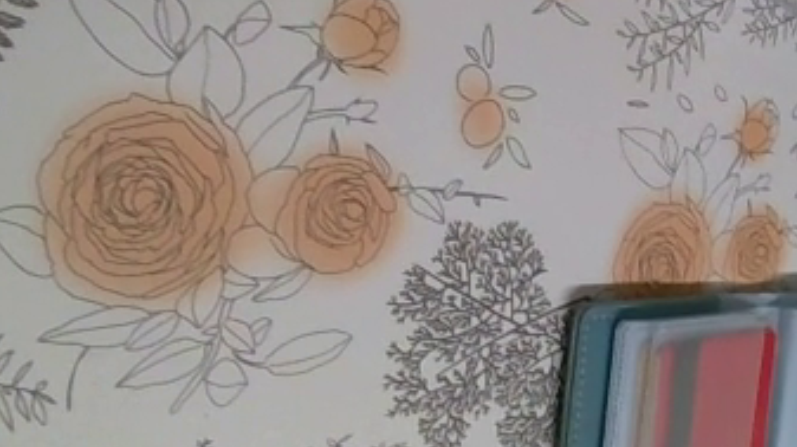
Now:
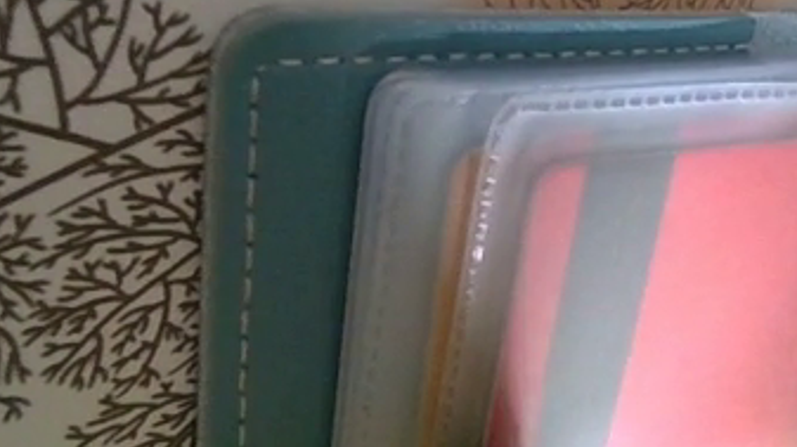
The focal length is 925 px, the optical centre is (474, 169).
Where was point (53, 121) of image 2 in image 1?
[510, 316]
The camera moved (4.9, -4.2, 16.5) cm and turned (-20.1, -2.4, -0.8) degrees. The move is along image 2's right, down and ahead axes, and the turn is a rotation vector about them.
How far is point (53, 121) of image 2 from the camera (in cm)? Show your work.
Same point in image 1: (510, 316)
Lens distortion: small
Without the rotation = (510, 316) rotated by (20.1, 2.4, 0.8) degrees = (550, -11)
Shift in x = 550 - 53 = 497 px
Pixels from centre = 550 - 474 = 76 px
Depth = (focal length * move right - pixels from centre * move ahead) / shift = (925 * 4.9 - 76 * 16.5) / 497 = (4532.5 - 1254) / 497 = 3278.5 / 497 = 6.6 cm
